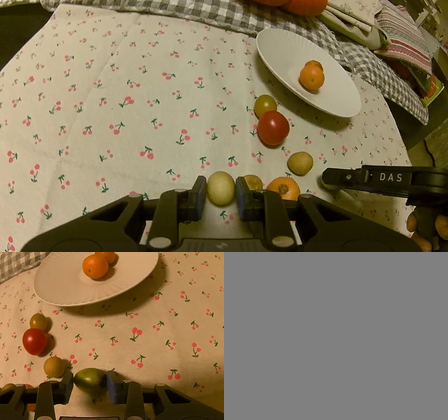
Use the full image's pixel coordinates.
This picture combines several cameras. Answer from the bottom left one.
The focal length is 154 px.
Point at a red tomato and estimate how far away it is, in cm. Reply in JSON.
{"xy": [35, 341], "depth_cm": 19.8}
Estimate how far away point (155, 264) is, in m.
0.17
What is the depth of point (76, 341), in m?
0.20
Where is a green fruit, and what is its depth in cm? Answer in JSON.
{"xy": [90, 379], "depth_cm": 13.2}
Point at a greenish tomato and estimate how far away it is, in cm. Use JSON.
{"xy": [38, 321], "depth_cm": 22.1}
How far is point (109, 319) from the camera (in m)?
0.20
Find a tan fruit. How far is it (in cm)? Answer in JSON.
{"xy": [54, 367], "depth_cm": 17.7}
